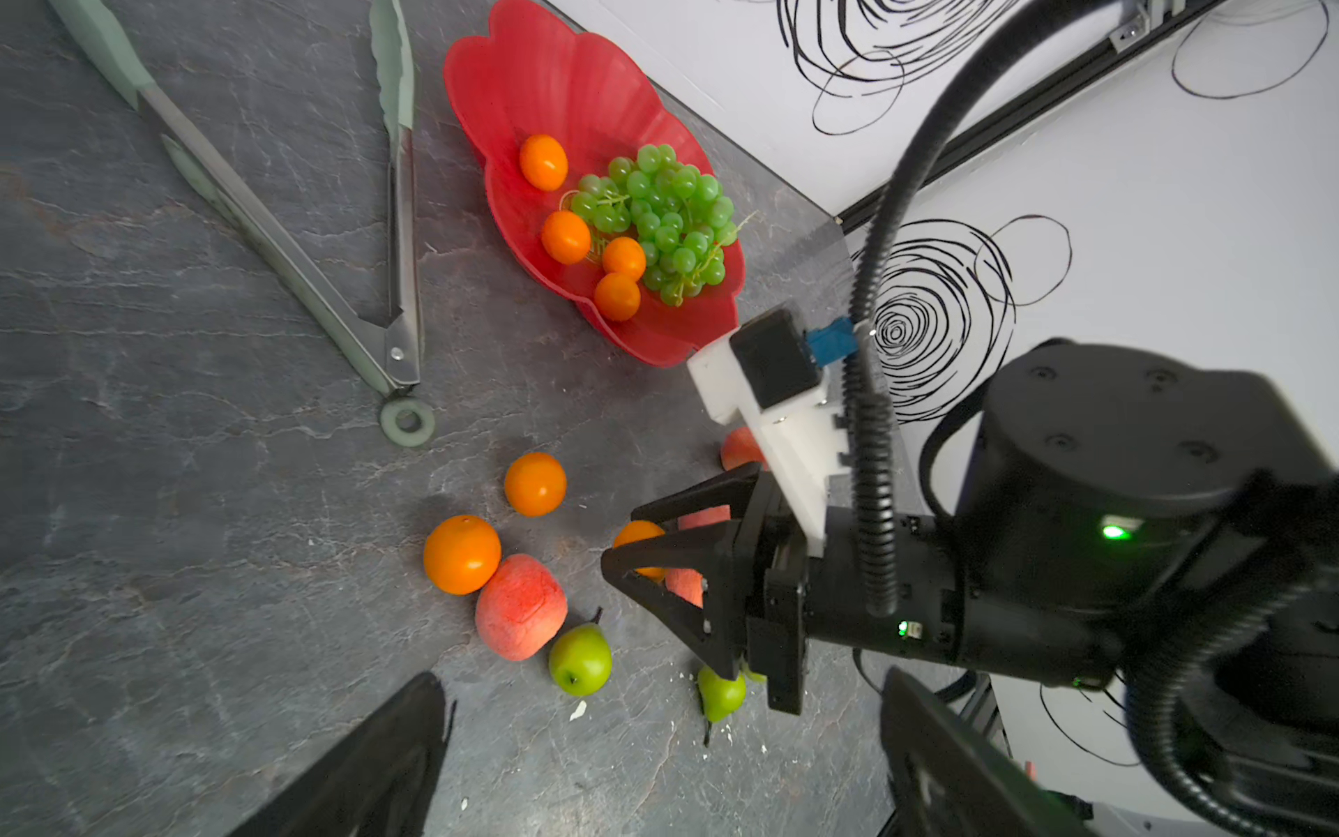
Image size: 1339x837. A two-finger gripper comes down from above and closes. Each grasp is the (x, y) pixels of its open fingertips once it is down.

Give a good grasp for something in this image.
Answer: [[507, 442], [544, 536]]

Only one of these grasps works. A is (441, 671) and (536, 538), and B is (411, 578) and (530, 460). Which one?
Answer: A

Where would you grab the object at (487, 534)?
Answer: [[437, 632], [524, 538]]

